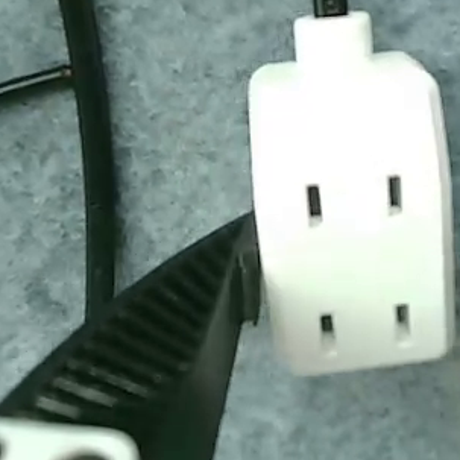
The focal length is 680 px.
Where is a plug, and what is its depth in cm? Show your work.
Location: (351, 172)
Endpoints: (335, 17), (369, 366)
Span in pixels = √((369 - 335)² + (366 - 17)²) = 351 px
Physical span ≈ 5.8 cm
Depth = focal length × physical span / span in pixels = 680 × 5.8 / 351 = 11.2 cm
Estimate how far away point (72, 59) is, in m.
0.12
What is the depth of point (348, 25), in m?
0.10
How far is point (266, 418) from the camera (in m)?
0.15
